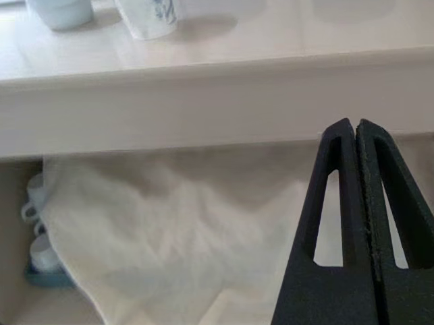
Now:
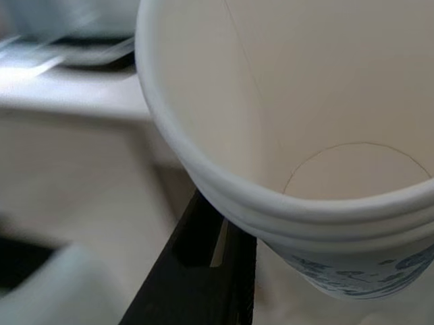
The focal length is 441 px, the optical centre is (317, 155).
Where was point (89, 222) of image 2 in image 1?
out of view
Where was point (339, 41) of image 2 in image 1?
out of view
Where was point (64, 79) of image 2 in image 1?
out of view
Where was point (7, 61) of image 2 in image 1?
out of view
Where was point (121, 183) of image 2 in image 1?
out of view
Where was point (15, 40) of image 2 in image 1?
out of view
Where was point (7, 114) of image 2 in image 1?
out of view
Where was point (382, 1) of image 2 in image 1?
out of view
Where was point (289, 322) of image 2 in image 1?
out of view
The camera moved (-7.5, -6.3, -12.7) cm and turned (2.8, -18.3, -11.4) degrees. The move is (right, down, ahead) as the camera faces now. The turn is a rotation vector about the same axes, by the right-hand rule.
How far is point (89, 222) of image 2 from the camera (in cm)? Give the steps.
In image 1: out of view, so can't triangulate
Estimated depth: about 109.7 cm
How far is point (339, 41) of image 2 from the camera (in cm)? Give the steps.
In image 1: out of view, so can't triangulate
Estimated depth: about 13.1 cm
